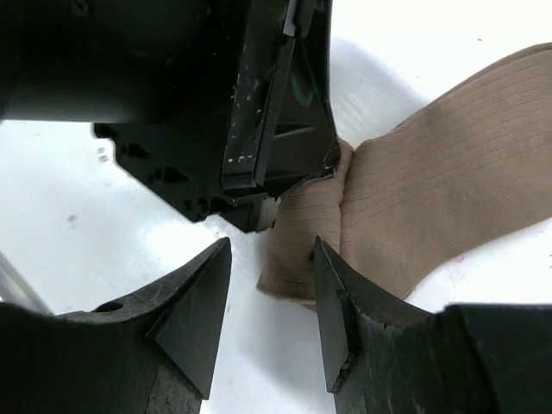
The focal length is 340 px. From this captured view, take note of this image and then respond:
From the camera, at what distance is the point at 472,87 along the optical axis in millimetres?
178

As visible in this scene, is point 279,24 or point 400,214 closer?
point 279,24

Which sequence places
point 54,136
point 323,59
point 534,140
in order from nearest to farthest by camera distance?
1. point 323,59
2. point 534,140
3. point 54,136

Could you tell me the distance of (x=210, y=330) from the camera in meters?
0.112

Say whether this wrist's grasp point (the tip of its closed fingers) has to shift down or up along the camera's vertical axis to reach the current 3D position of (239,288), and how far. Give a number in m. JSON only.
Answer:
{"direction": "down", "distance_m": 0.027}

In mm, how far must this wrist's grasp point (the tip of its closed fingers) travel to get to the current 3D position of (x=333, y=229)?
33

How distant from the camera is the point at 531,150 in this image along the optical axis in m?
0.176

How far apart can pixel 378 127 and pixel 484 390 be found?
0.171 meters

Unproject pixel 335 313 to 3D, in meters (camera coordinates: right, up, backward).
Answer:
(0.013, -0.026, -0.083)

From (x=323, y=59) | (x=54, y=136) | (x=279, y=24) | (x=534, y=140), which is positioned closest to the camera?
(x=279, y=24)

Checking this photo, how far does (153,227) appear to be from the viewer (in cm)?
19.0

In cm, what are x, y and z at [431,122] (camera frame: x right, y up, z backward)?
(7.9, 4.4, -17.9)

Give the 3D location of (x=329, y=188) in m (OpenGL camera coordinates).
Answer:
(0.023, 0.008, -0.165)

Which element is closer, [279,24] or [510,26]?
[279,24]

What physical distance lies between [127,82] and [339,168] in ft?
0.397

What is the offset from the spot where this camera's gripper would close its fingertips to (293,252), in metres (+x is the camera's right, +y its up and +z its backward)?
(0.010, -0.004, -0.011)

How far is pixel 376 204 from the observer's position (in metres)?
0.176

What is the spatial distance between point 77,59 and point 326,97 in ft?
0.293

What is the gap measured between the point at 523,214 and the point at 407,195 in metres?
0.061

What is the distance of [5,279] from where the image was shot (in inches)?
7.60

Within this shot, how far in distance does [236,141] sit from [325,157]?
0.084 m

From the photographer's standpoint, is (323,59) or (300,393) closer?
(323,59)

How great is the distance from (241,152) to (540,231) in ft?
0.593

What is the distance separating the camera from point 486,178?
18.0 cm

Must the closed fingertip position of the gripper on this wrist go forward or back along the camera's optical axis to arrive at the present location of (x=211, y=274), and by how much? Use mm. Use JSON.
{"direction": "back", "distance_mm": 37}

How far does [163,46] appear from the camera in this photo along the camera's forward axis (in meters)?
0.062

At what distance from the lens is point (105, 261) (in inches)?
7.49
